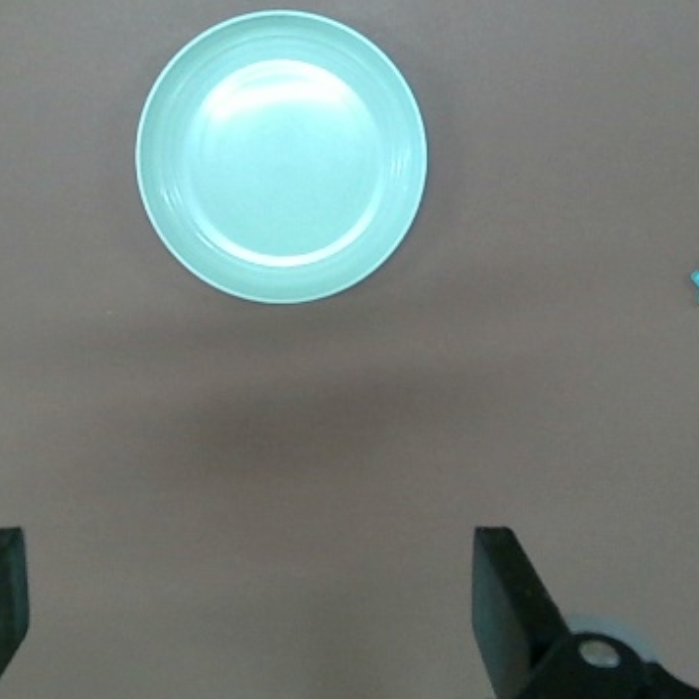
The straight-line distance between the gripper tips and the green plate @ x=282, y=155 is 39 cm.
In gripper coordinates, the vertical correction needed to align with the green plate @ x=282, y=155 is 10 cm up.
